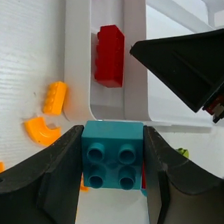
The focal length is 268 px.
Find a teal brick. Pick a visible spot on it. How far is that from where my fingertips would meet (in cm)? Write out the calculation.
Where the fingertips would meet: pixel (117, 132), depth: about 14.9 cm
Teal brick: pixel (111, 156), depth: about 13.2 cm
Forward = object depth - fingertip depth = 13.2 - 14.9 = -1.7 cm
Right of the fingertips: about -0.2 cm
Down from the fingertips: about 1.0 cm
Straight-line distance = sqrt(forward^2 + right^2 + down^2) = sqrt((-1.7)^2 + (-0.2)^2 + 1.0^2) = 2.0 cm
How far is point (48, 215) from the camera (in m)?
0.076
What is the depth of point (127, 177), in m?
0.130
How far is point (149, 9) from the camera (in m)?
0.399
